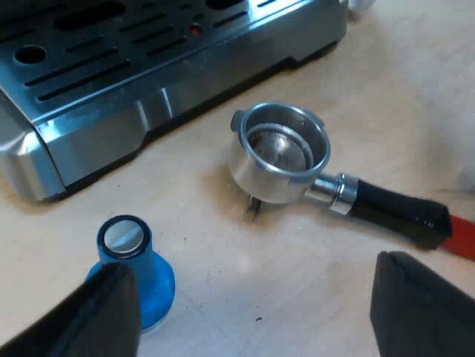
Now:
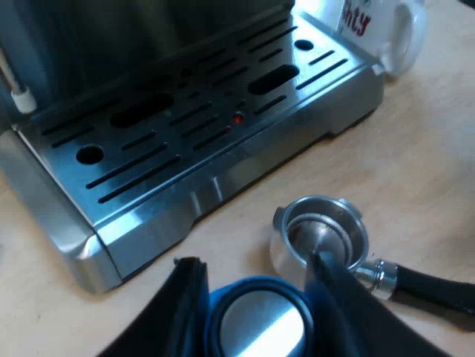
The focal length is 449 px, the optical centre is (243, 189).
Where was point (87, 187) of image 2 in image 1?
[26, 84]
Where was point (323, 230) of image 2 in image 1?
[284, 142]
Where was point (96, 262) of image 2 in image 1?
[35, 160]
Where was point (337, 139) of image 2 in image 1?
[299, 70]
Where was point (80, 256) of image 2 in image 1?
[17, 153]
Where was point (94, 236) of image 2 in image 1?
[33, 133]
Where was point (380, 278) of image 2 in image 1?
[340, 191]
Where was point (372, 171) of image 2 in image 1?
[333, 101]
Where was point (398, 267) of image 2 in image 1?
[360, 181]
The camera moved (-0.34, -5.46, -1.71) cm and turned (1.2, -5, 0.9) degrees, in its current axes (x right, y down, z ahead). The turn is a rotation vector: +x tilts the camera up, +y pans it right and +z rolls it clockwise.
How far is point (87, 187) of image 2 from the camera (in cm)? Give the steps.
Same point in image 1: (26, 84)
Lens distortion: small
Without the rotation = (26, 84) rotated by (-1.2, 5, -0.9) degrees = (72, 101)
Shift in y = 101 - 187 = -86 px
Pixels from centre = 101 - 189 = -88 px
Depth = (focal length * move down - pixels from centre * move ahead) / shift = (449 * (-5.46) - (-88) * (-1.71)) / (-86) = (-2451.54 - 150.48) / (-86) = -2602.02 / (-86) = 30.3 cm
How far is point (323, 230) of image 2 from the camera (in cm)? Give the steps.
Same point in image 1: (284, 142)
Lens distortion: small
Without the rotation = (284, 142) rotated by (-1.2, 5, -0.9) degrees = (323, 150)
Shift in y = 150 - 230 = -80 px
Pixels from centre = 150 - 189 = -39 px
Depth = (focal length * move down - pixels from centre * move ahead) / shift = (449 * (-5.46) - (-39) * (-1.71)) / (-80) = (-2451.54 - 66.69) / (-80) = -2518.23 / (-80) = 31.5 cm
